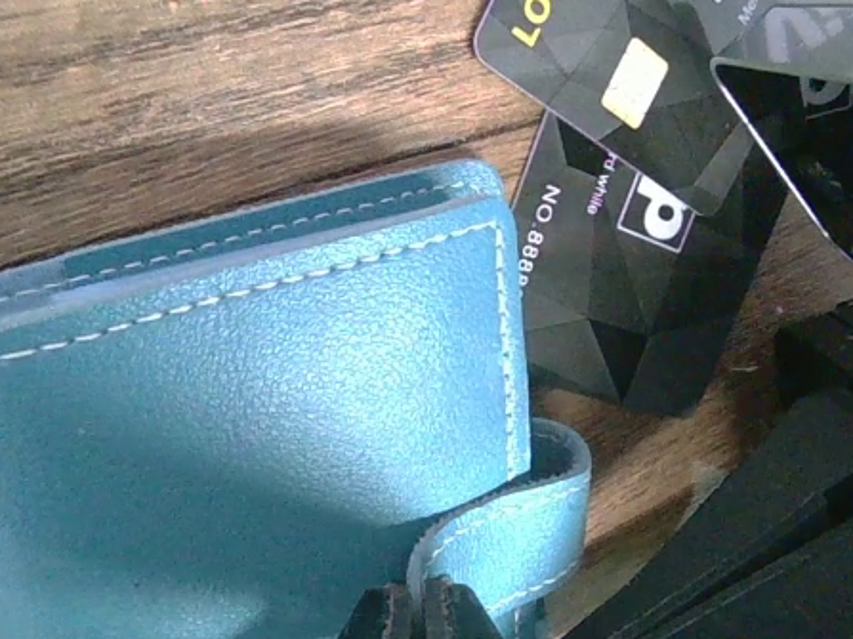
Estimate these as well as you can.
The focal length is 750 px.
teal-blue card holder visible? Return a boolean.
true

